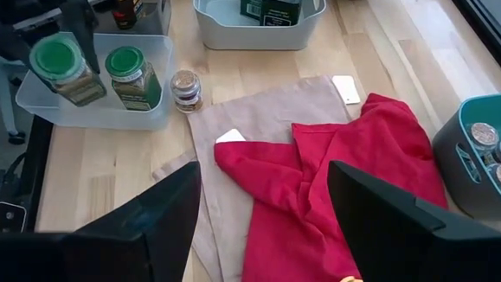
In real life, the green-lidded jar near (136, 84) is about 0.084 m long.
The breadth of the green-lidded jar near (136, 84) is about 0.052 m.
